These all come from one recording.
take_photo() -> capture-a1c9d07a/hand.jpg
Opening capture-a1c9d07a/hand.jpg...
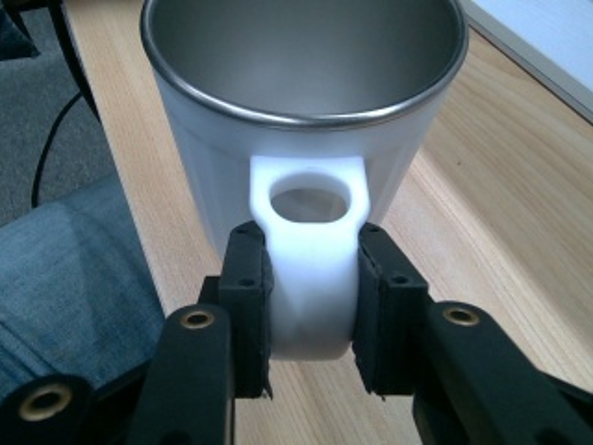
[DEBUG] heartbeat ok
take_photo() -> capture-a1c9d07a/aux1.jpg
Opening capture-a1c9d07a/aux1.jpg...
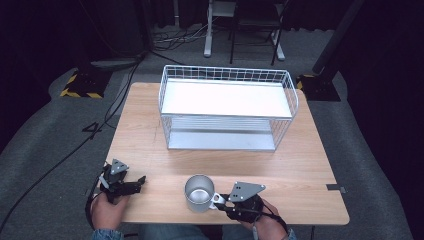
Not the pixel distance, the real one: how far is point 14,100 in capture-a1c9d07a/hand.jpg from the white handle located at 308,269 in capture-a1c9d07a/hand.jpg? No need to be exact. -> That's roughly 52 inches.
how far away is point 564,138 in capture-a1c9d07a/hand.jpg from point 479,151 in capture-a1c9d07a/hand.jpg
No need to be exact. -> ~2 inches
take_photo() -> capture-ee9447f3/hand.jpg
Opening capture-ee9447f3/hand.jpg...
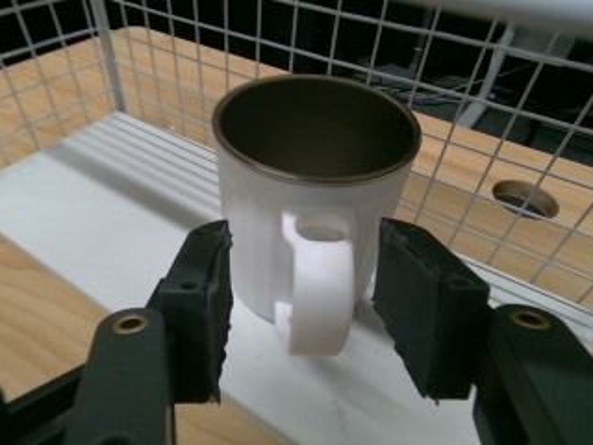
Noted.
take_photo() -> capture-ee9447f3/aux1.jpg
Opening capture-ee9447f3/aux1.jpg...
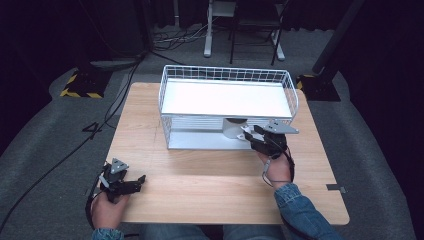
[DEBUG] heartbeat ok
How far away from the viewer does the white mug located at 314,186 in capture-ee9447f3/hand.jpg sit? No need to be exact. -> About 6 inches from the camera.
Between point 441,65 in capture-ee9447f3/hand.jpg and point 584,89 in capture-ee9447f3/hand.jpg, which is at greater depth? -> Point 441,65 in capture-ee9447f3/hand.jpg is the farther one.
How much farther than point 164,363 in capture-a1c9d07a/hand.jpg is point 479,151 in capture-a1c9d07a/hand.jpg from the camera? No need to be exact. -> Roughly 7 inches farther from the camera.
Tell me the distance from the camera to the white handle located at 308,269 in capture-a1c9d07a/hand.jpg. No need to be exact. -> It's 3 inches away.
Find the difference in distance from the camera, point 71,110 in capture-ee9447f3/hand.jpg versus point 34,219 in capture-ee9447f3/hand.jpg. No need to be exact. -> 5 inches behind.
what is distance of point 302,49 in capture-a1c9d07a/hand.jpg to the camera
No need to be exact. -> Looks like 5 inches.
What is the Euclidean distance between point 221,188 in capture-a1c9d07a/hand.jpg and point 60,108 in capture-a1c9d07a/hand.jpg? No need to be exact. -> They're about 47 inches apart.
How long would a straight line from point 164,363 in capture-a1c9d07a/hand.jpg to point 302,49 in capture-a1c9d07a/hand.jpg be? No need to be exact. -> Around 4 inches.
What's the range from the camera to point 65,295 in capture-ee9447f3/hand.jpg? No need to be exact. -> Roughly 9 inches.
